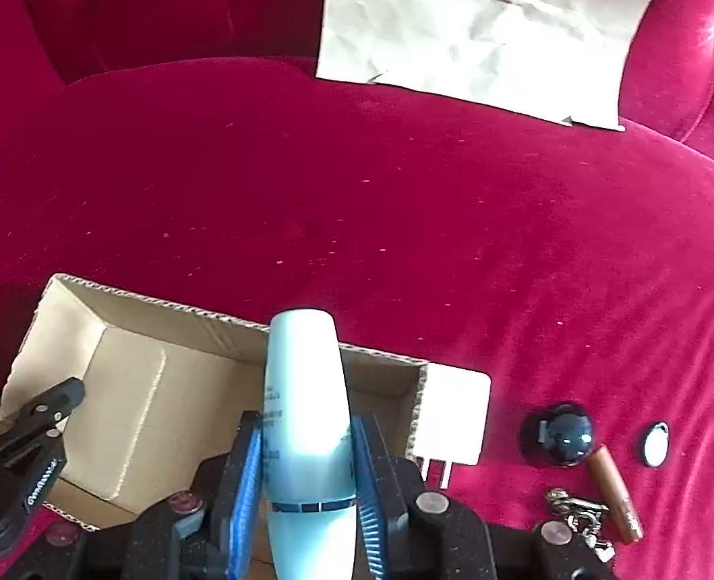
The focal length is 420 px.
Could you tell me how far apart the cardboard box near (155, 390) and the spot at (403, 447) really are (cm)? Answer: 15.6
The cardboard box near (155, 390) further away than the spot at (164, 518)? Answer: Yes.
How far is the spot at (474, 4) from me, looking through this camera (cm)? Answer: 31.3
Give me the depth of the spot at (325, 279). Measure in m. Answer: 0.267
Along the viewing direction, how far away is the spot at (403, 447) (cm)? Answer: 16.7
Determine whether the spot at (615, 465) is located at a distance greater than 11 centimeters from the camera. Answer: Yes.
